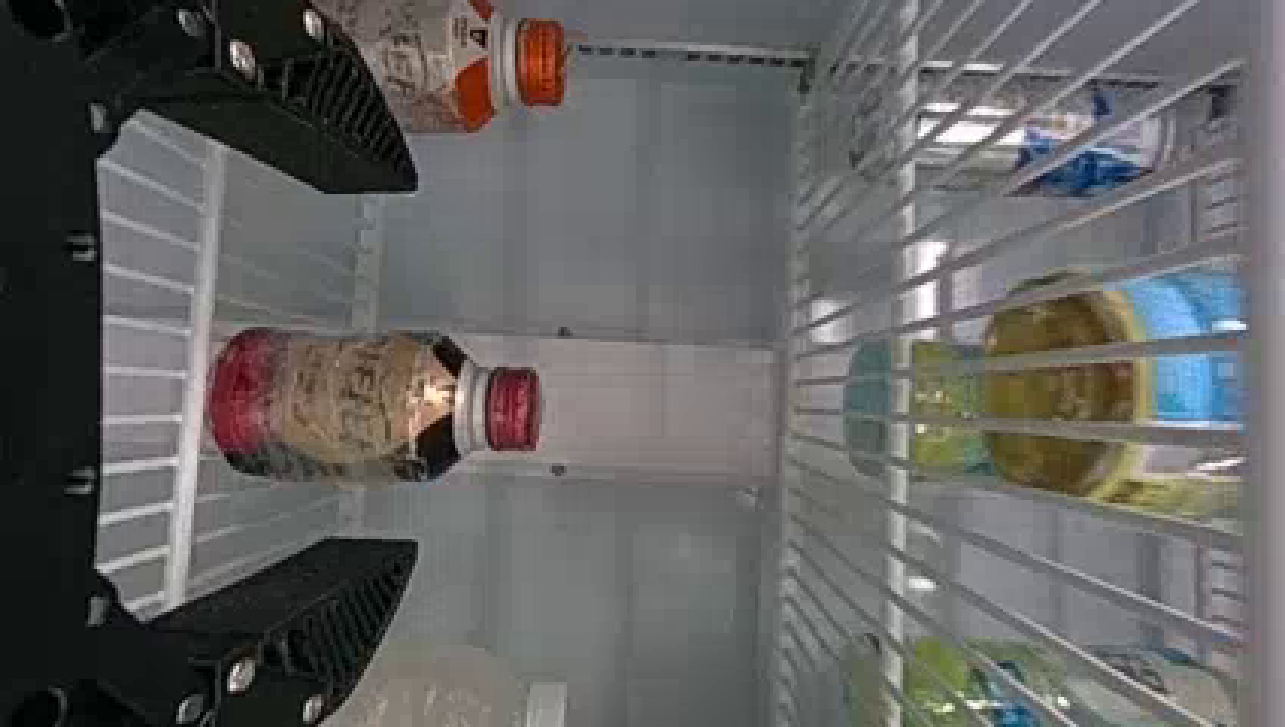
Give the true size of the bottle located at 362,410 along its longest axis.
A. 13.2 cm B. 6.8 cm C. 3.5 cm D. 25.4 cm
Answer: A.
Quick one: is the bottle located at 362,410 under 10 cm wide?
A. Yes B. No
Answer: A.
